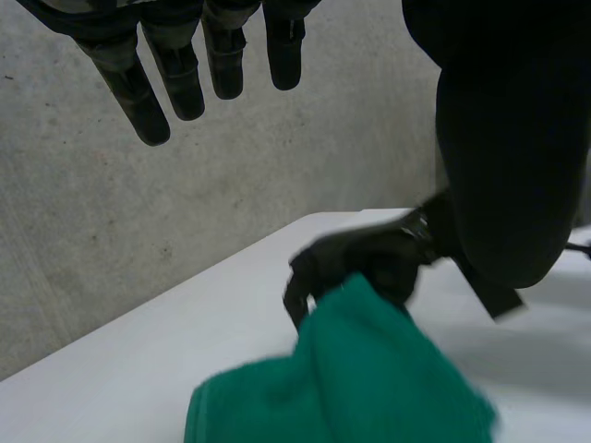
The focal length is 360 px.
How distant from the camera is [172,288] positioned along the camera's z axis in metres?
0.732

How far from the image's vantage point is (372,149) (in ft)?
4.196

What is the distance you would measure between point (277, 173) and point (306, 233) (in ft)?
0.635

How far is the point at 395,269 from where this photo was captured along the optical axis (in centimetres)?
26.7

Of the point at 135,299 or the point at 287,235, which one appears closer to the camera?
the point at 135,299

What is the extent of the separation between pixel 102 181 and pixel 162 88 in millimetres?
224

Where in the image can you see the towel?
(369, 388)

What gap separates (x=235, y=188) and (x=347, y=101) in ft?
1.778

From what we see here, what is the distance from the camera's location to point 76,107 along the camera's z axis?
0.610 m

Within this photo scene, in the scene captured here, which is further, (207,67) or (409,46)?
(409,46)

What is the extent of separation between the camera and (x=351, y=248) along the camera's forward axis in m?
0.273

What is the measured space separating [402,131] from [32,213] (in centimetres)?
125.4

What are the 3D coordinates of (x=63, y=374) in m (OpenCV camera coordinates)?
(-0.331, 0.213, 0.510)

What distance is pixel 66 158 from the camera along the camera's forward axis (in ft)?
1.975

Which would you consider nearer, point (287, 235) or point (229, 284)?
point (229, 284)

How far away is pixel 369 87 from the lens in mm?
1262

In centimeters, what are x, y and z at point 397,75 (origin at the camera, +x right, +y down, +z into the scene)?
(39.2, -58.1, 140.1)

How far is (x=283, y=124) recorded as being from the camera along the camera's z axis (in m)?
0.962
